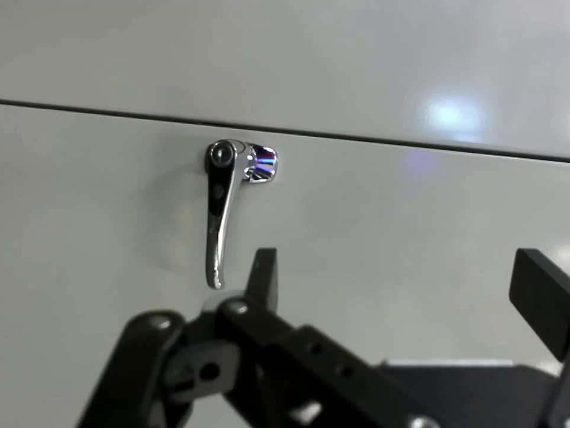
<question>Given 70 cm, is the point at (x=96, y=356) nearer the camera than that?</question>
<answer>Yes.</answer>
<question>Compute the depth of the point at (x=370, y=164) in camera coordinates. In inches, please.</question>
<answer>It's roughly 12.6 in from the lens.</answer>
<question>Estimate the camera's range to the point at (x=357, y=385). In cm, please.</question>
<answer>About 7.9 cm from the camera.</answer>
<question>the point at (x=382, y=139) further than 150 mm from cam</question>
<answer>Yes.</answer>
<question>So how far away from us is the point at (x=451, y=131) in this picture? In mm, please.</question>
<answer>309 mm, roughly.</answer>
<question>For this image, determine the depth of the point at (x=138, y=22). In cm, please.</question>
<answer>About 37.6 cm.</answer>
